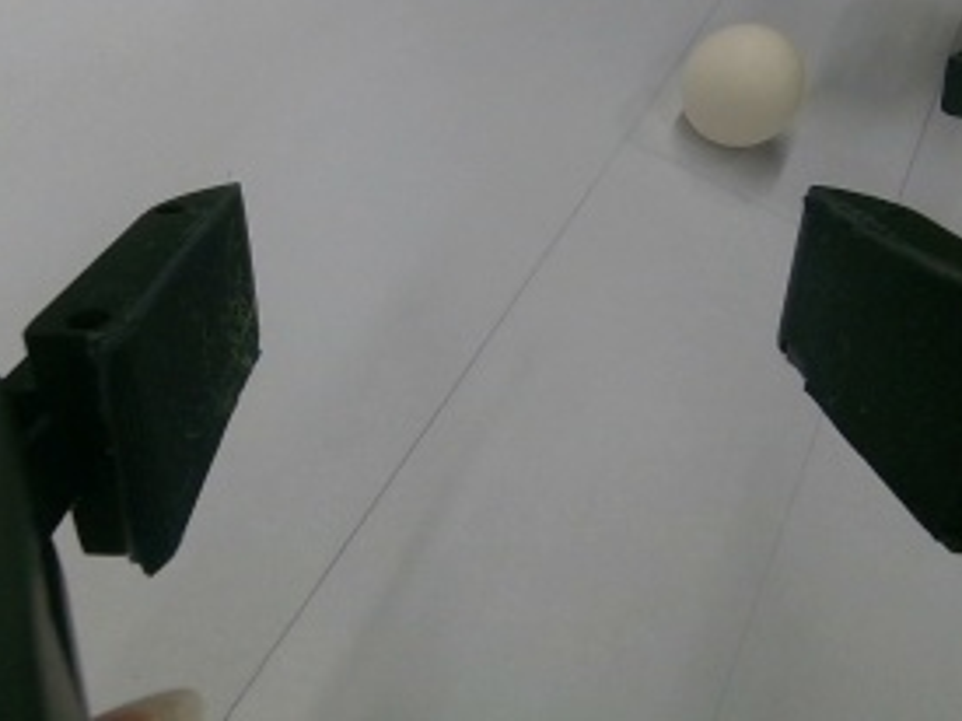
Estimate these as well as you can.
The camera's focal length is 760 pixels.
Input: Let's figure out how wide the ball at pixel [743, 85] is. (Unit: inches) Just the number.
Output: 1.5
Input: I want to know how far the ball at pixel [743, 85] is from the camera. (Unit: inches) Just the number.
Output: 9.5
